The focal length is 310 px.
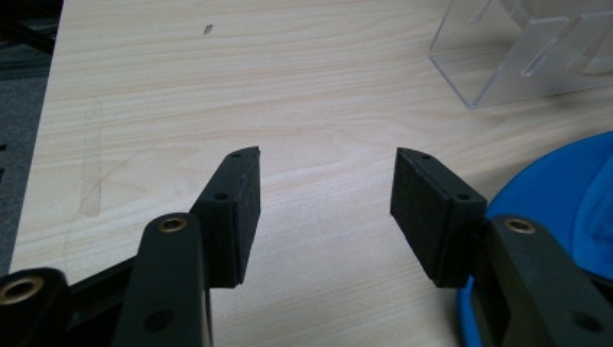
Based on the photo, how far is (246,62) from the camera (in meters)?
0.235

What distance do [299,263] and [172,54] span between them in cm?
18.5

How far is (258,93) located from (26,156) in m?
0.928

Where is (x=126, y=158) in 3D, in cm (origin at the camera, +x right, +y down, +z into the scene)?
(-10.4, -0.8, 18.1)

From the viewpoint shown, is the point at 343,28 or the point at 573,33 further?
the point at 343,28

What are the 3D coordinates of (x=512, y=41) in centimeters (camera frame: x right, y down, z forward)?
(17.6, -11.2, 26.3)

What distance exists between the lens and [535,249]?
6.4 centimetres

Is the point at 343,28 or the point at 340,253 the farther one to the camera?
the point at 343,28

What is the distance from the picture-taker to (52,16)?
43.04 inches

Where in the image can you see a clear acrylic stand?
[522,49]

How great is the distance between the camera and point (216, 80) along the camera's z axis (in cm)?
22.3

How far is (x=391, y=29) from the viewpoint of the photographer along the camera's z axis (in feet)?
0.906

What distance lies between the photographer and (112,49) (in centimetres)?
23.3

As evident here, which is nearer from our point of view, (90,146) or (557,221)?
(557,221)

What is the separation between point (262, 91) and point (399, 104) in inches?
3.86

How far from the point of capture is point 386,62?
0.249 metres

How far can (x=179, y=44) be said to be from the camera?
9.54 inches

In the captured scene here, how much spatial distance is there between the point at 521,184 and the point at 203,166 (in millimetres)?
178
